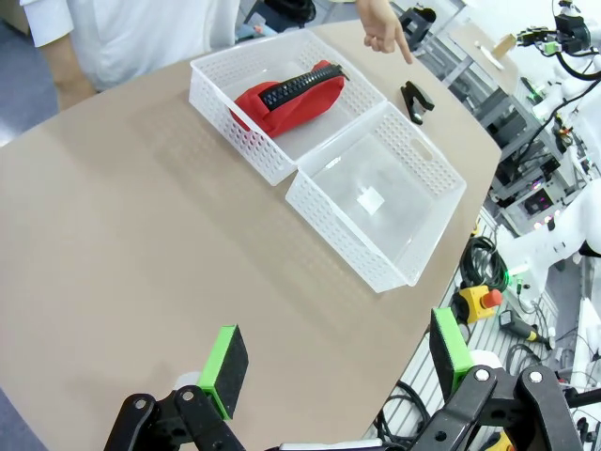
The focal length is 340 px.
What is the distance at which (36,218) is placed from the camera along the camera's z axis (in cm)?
31.6

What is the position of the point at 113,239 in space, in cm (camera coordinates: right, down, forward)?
(-21.8, 1.0, 35.2)

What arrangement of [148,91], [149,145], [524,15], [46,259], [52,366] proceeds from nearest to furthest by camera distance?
[52,366] → [46,259] → [149,145] → [148,91] → [524,15]

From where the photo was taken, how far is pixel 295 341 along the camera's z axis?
1.299 ft

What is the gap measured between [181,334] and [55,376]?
15.1 centimetres

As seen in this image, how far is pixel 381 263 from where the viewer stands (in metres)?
0.423

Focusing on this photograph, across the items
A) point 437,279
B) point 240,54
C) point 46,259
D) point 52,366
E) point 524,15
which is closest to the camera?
point 52,366

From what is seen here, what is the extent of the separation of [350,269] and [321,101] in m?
0.278

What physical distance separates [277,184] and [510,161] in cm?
257.8

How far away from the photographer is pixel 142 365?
0.310 meters

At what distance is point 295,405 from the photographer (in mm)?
360

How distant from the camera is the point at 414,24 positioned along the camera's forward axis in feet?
9.701

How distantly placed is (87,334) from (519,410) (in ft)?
1.208

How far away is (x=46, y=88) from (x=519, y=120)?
347.6cm

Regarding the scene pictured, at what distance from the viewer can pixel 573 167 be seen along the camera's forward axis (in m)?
1.911

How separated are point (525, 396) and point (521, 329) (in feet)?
2.896

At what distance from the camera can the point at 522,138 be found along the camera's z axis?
2.066 metres

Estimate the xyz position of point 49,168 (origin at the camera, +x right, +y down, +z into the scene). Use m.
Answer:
(-0.322, -0.079, 0.345)

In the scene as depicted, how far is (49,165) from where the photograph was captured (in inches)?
13.64

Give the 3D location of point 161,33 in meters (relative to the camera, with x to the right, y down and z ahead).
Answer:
(-0.263, -0.368, 0.524)

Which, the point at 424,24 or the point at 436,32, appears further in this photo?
the point at 436,32

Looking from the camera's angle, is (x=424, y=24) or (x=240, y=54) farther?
(x=424, y=24)

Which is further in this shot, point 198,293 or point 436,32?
point 436,32
